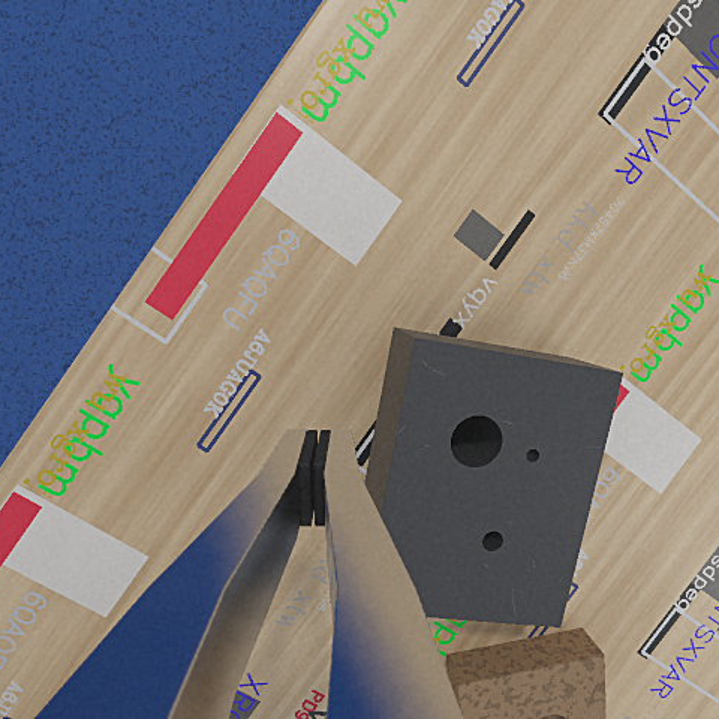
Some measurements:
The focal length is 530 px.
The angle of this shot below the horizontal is 79 deg.
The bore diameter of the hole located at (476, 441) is 21 mm.
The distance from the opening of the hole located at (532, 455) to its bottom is 4 mm.
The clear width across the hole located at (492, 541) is 9 mm.
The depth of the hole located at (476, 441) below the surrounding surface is 37 mm.
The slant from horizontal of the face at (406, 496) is 0 deg.
